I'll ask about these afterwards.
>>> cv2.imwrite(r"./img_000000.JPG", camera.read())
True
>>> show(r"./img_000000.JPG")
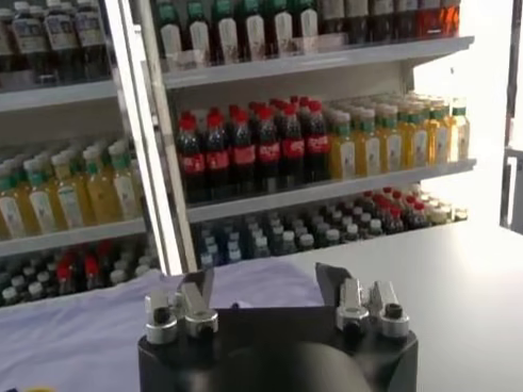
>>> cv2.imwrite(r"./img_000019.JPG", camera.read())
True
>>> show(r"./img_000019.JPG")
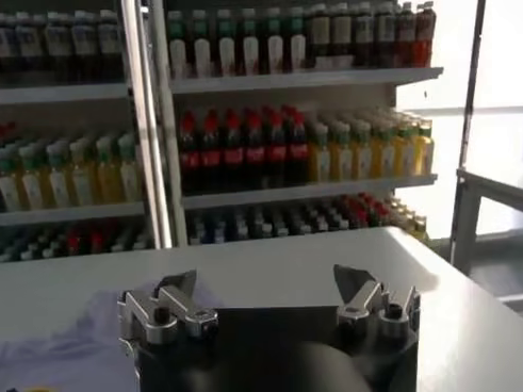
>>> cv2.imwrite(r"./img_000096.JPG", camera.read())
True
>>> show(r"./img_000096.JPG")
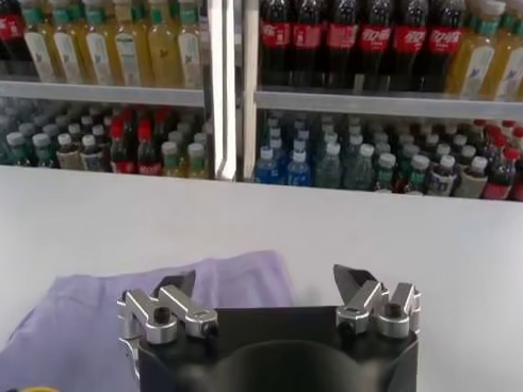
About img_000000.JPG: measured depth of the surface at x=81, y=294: 427 mm.
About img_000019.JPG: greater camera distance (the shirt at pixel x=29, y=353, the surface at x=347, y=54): The surface at x=347, y=54.
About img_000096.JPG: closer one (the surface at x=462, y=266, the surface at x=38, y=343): The surface at x=38, y=343.
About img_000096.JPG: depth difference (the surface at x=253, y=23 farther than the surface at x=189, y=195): 435 mm.
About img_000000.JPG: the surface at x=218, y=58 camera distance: 946 mm.
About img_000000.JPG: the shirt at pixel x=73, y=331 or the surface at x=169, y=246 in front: The shirt at pixel x=73, y=331.
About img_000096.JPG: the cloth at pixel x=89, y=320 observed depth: 200 mm.
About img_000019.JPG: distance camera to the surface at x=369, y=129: 1156 mm.
